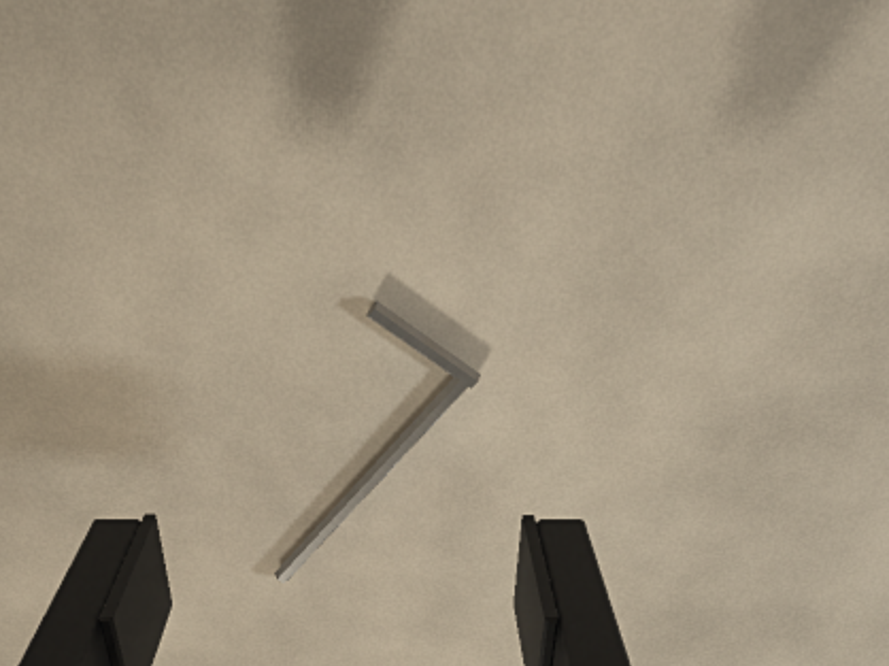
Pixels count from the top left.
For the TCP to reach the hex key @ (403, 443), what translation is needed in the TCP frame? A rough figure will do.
1 cm right, then 0 cm up, then 4 cm forward
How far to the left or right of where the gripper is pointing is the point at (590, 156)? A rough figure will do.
5 cm right
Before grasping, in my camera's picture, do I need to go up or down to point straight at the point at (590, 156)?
up
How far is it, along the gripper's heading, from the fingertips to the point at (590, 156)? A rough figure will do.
4 cm
